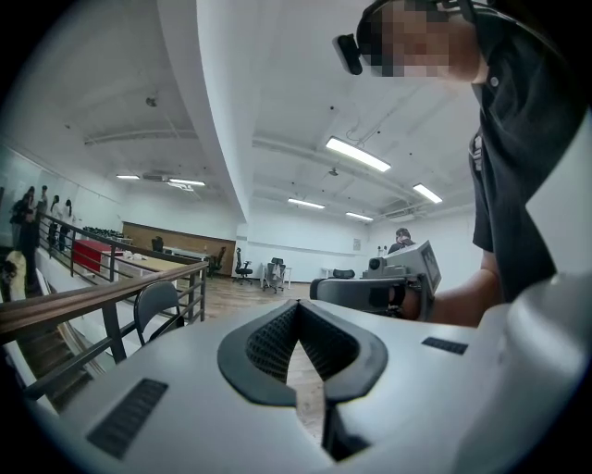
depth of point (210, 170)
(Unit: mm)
Point (210, 170) sits about 3608 mm away.

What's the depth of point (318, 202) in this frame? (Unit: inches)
The camera is 204 in from point (318, 202).

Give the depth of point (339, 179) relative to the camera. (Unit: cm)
Point (339, 179) sits about 385 cm away.

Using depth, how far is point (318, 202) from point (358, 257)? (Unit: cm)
Roughly 347 cm in a straight line.

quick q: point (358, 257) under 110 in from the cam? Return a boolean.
False

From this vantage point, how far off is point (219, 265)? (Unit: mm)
Somewhere near 4476 mm.

